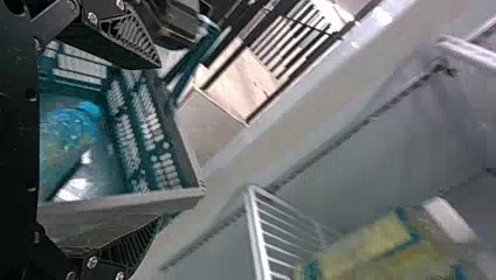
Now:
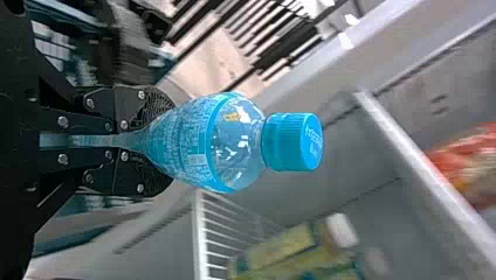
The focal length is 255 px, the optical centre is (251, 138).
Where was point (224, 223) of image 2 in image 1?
[280, 226]
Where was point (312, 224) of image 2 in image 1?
[402, 211]
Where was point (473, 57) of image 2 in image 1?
out of view
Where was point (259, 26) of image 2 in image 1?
[286, 49]
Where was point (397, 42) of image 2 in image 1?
out of view
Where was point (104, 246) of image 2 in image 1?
[148, 262]
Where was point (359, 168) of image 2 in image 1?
[438, 156]
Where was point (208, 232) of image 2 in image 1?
[266, 235]
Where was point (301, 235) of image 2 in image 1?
[388, 226]
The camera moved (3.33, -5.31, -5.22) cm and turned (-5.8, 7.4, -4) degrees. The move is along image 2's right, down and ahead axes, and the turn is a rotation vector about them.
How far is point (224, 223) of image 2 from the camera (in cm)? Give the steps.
In image 1: (280, 226)
Lens distortion: small
With the camera's turn undone = (280, 226) rotated by (5.8, -7.4, 4) degrees = (241, 198)
Disparity in y = 198 - 223 = -25 px
Pixels from centre = 198 - 138 = 60 px
Depth = (focal length × move down - pixels from centre × move ahead) / disparity = (255 × (-5.31) - 60 × (-5.22)) / (-25) = (-1354.05 - (-313.2)) / (-25) = -1040.85 / (-25) = 41.6 cm
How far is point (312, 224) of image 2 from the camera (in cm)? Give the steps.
In image 1: (402, 211)
Lens distortion: small
With the camera's turn undone = (402, 211) rotated by (5.8, -7.4, 4) degrees = (354, 188)
Disparity in x = 354 - 312 = 42 px
Pixels from centre = 354 - 251 = 103 px
Depth = (focal length × move right - pixels from centre × move ahead) / disparity = (255 × 3.33 - 103 × (-5.22)) / 42 = (849.15 - (-537.66)) / 42 = 1386.81 / 42 = 33.0 cm
